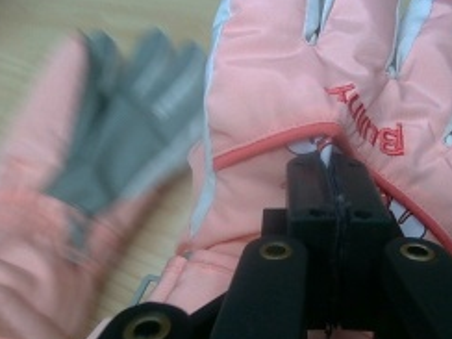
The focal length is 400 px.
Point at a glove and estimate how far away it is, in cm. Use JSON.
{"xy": [0, 282], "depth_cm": 16.6}
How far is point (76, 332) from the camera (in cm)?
18.4
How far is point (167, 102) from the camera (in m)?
0.250
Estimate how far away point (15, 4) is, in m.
0.391
